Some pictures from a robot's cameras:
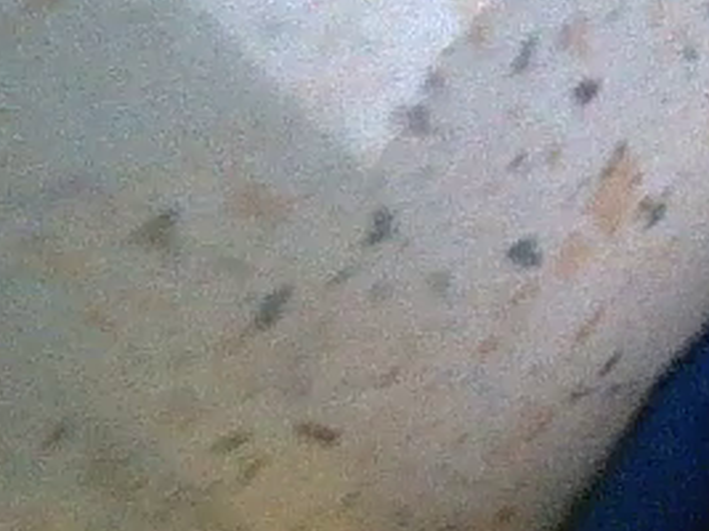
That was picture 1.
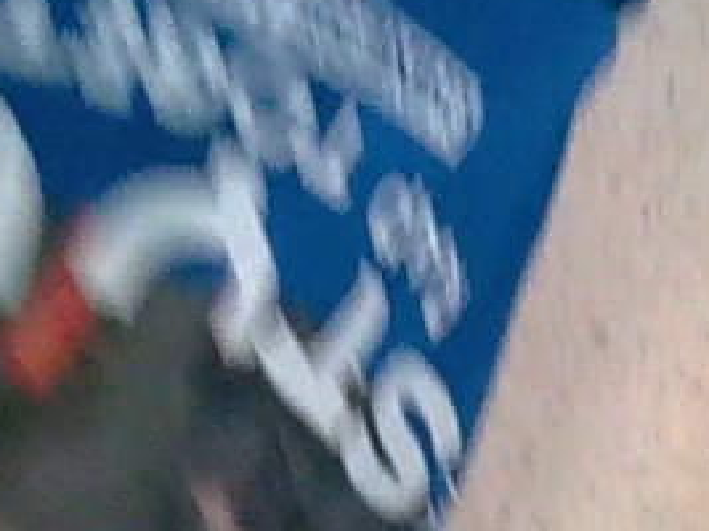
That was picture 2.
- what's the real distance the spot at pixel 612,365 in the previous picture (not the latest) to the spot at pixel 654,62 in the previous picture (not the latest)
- About 2.2 cm.
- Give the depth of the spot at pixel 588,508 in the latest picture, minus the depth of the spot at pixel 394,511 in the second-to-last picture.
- 26.9 cm.
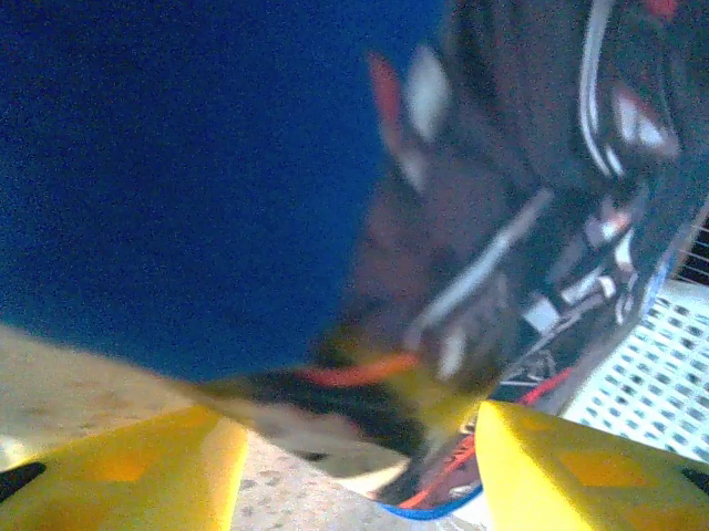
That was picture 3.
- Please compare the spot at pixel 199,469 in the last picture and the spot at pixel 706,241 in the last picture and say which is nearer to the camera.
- The spot at pixel 199,469 in the last picture.
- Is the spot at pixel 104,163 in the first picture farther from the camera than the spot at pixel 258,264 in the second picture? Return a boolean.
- False
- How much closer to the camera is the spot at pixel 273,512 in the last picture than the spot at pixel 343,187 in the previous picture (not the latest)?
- 5.9 cm.
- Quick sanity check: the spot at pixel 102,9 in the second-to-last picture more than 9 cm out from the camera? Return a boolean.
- True
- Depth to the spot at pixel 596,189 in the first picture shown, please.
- About 5.6 cm.
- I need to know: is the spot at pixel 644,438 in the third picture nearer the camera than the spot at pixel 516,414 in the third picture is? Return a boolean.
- False
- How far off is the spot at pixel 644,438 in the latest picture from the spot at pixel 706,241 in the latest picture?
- About 26.3 cm.
